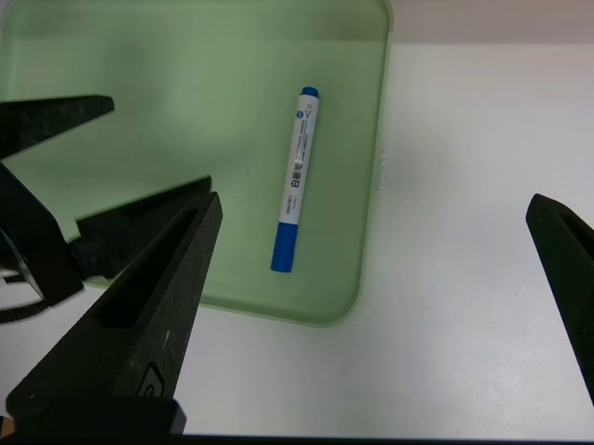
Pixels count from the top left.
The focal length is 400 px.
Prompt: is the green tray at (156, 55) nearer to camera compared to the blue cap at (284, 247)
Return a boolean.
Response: False

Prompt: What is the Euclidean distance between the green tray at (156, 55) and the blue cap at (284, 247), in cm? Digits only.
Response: 21.6

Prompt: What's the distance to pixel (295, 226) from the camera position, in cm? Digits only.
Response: 31.3

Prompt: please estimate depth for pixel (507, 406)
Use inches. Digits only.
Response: 10.5

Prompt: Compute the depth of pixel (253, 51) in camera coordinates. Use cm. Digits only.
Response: 34.4

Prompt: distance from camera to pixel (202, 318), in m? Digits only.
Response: 0.348

